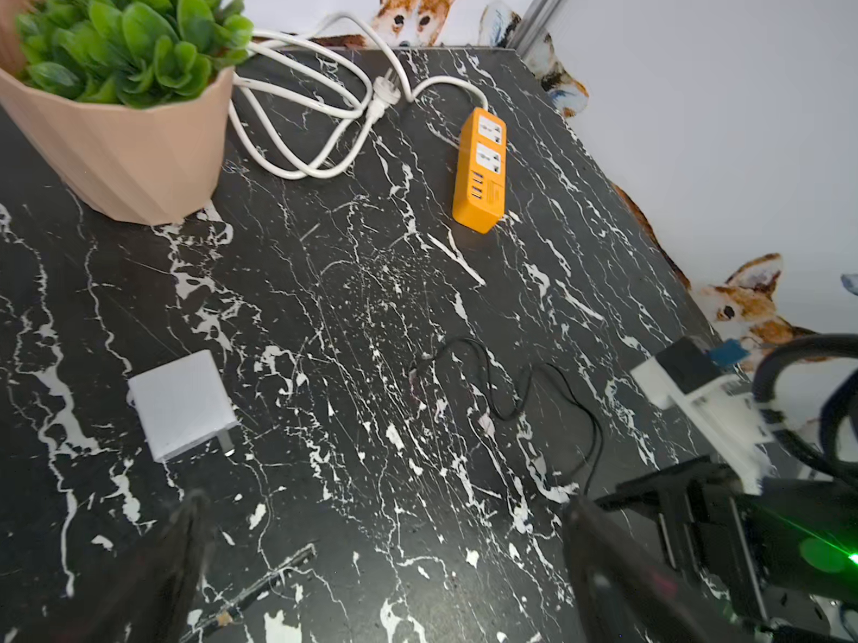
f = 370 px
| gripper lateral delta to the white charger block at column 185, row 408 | Left 12.7 cm |
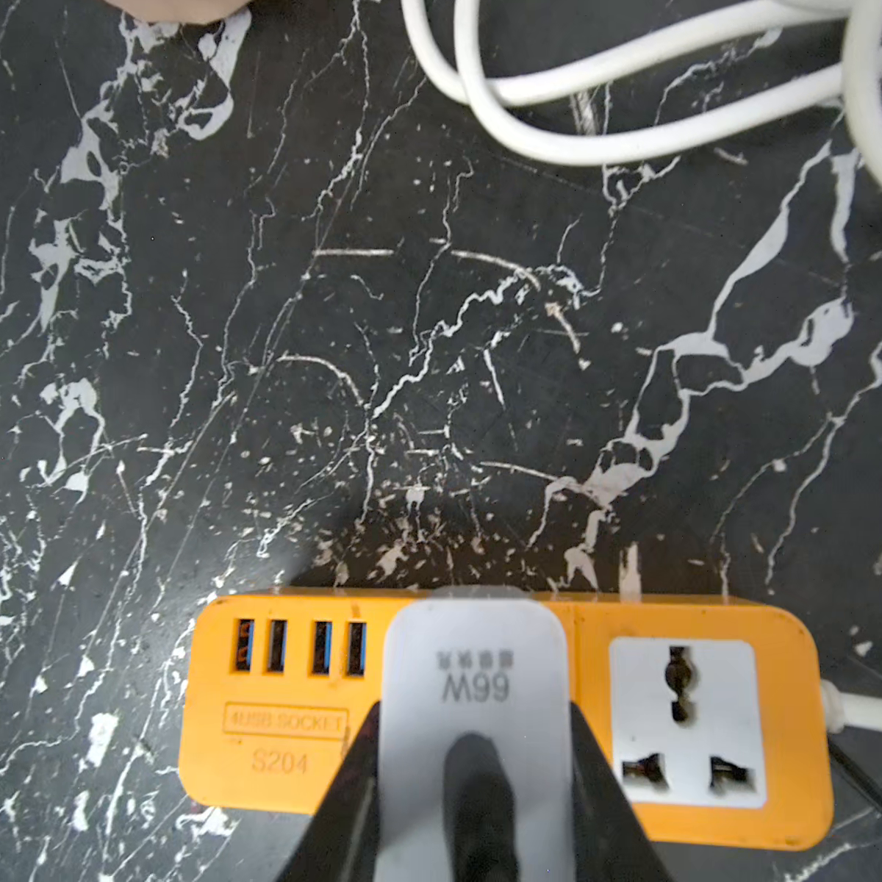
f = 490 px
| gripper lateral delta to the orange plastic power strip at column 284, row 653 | Left 5.6 cm |
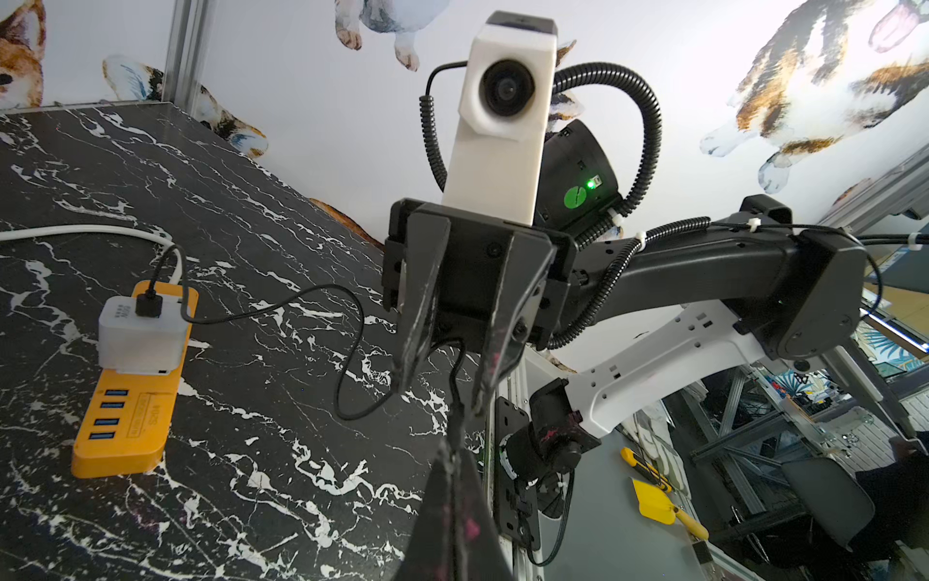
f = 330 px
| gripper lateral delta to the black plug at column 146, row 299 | Left 23.1 cm |
